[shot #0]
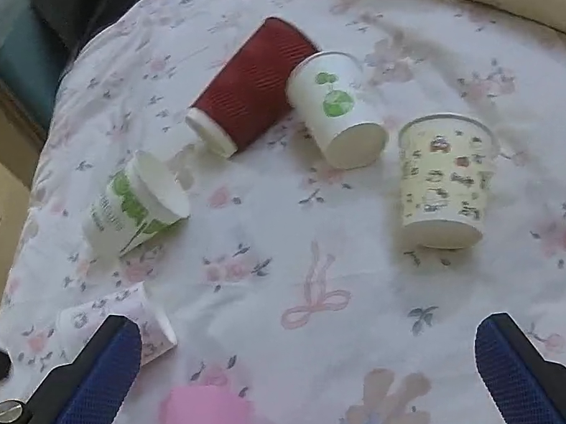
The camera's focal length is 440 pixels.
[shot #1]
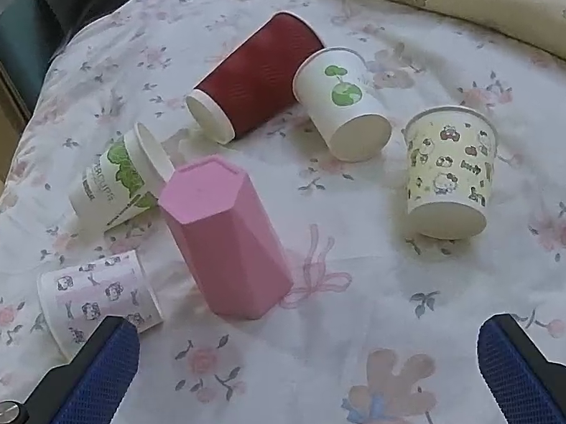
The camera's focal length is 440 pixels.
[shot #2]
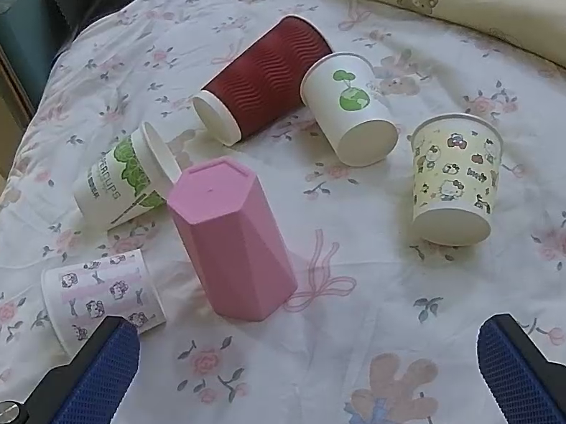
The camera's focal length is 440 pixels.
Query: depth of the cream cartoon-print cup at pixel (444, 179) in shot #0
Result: I'd estimate 260 mm.
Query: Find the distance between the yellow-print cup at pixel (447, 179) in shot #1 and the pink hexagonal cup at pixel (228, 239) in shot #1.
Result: Around 137 mm, point to point.
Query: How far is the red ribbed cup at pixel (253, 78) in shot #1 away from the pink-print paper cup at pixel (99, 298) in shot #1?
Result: About 239 mm.
